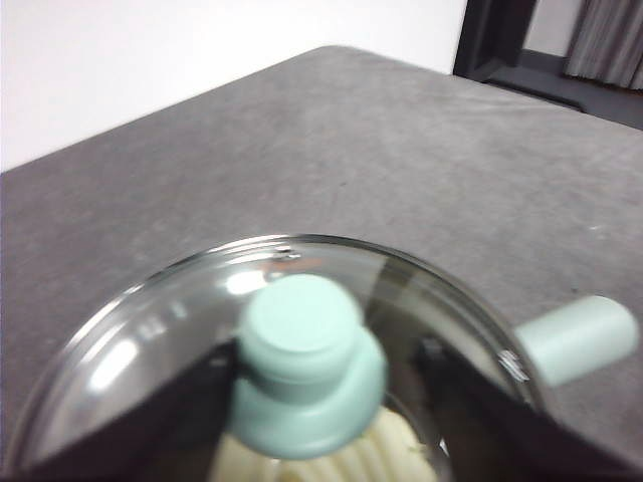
Distance from the claw tips to the ridged bun at 332,465 is estimated at 5 centimeters.
